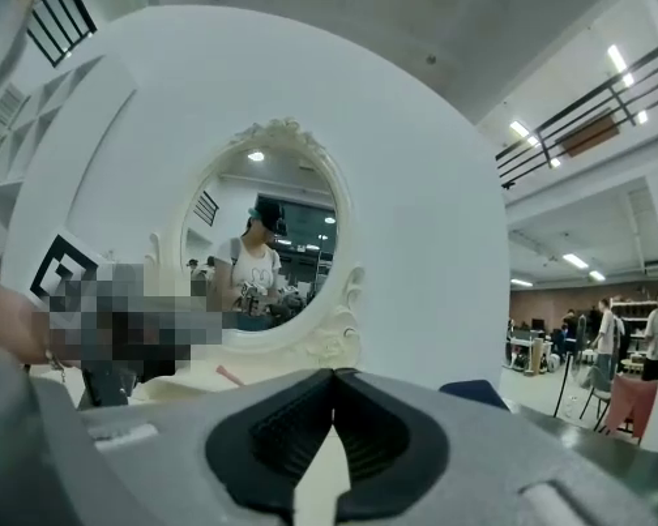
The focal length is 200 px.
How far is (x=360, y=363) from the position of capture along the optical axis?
1.723ft

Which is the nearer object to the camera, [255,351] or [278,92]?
[255,351]

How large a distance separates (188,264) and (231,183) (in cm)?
29.6

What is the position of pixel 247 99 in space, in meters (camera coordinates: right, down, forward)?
(-0.298, -0.594, 0.573)

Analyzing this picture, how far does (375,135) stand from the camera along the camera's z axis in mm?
660

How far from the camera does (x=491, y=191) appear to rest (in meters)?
0.784

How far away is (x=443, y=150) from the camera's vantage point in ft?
2.424

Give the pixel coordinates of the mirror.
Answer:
(268, 263)

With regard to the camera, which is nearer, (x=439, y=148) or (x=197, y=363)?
(x=197, y=363)

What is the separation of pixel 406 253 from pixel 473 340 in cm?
45.2

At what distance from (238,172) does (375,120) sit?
55.5 cm

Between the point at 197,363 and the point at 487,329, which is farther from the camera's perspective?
the point at 487,329

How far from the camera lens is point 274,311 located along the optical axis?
54.5cm

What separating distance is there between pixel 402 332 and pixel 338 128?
0.729 metres

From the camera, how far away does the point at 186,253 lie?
0.523 m

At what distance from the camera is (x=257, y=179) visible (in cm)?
60.4

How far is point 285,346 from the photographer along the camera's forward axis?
0.485 m

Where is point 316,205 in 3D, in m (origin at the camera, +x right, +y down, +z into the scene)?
(-0.040, -0.186, 0.624)
